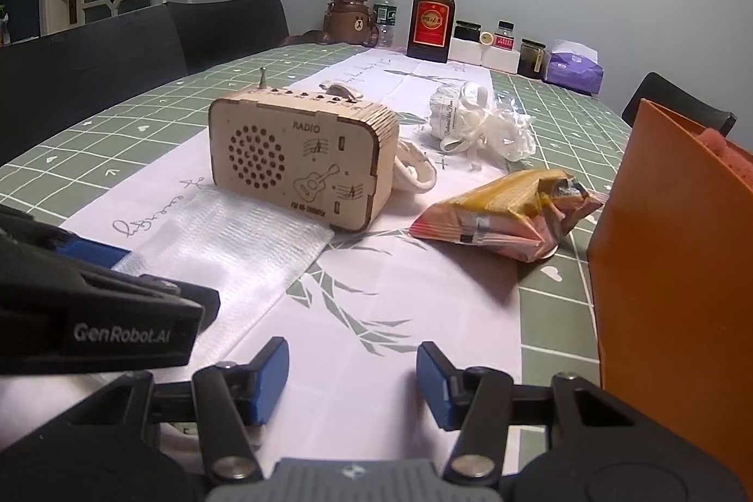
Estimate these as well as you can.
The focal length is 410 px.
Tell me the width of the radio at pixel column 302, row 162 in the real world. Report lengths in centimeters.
about 7.4 cm

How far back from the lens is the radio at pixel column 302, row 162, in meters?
about 0.232 m

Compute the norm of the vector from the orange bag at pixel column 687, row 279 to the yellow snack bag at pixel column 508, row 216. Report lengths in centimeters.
about 10.5 cm

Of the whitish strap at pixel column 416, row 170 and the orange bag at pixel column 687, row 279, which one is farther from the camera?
the whitish strap

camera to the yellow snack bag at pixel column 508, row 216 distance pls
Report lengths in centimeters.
about 20.6 cm

